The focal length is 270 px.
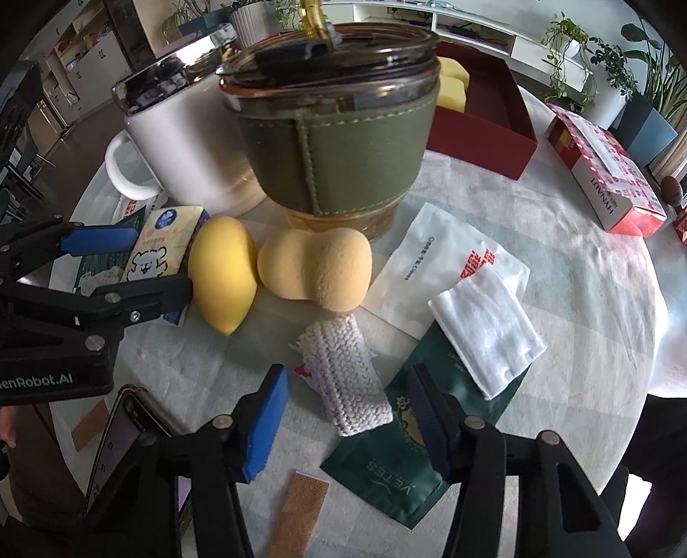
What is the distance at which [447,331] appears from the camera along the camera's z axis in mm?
122

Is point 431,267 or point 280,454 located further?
point 431,267

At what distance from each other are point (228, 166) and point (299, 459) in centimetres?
16.0

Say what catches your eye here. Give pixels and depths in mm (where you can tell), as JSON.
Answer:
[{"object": "table", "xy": [591, 281]}, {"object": "knitted roll", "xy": [347, 375], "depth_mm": 108}]

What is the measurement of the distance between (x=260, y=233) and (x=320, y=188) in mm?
81

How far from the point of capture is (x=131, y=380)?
12.8cm

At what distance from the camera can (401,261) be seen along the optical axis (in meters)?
0.145

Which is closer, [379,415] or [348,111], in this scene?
[348,111]

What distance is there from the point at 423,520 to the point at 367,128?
0.555ft

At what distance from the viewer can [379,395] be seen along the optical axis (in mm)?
106

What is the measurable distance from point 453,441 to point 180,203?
191mm

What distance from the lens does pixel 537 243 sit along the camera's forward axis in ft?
0.504

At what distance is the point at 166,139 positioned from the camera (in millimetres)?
103

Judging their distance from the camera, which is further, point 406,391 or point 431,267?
point 431,267

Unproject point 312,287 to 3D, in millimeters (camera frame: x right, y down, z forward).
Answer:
(-13, 4, 119)

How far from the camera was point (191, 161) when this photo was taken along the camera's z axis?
0.120 meters

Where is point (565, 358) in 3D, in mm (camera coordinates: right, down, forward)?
(135, 45, 119)

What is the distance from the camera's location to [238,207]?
166 millimetres
